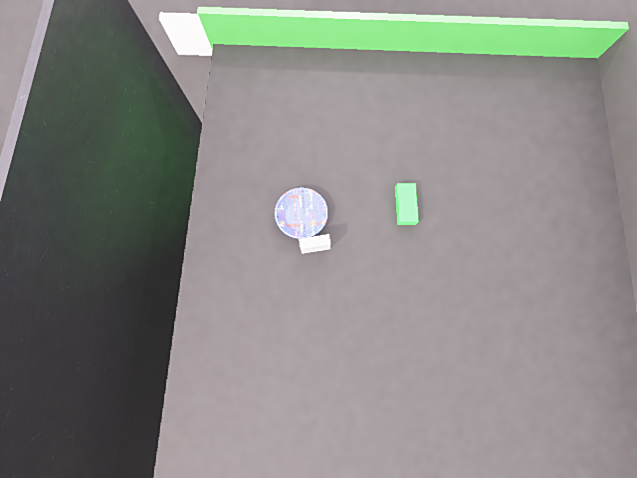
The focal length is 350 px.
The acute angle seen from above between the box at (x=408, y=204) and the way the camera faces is 1°.
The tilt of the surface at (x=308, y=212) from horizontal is 0°.
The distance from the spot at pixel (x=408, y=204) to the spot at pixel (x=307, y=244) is 0.273 meters.
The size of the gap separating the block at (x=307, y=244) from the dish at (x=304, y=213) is 0.008 meters.
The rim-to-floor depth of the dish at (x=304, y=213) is 0.023 meters.
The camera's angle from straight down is 13°.
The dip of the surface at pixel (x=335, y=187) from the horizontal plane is 0°.
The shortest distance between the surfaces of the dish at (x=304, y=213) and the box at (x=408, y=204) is 0.175 meters.
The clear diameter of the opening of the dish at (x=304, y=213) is 0.123 meters.
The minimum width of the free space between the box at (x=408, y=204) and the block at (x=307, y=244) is 0.179 meters.
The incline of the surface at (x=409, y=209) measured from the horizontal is 0°.
